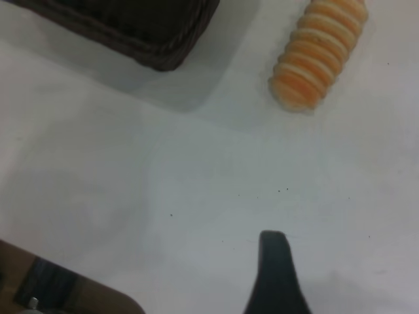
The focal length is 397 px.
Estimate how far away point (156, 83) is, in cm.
45.1
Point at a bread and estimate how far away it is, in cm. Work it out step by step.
Location: (318, 52)
Edges: (290, 36), (344, 64)
Size in pixels = sqrt((344 - 290)^2 + (64 - 36)^2) = 61 px
Actual size: about 6.3 cm
Depth = focal length * actual size / size in pixels = 397 * 6.3 / 61 = 41.0 cm
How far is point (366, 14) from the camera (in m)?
0.43
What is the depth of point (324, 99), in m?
0.43
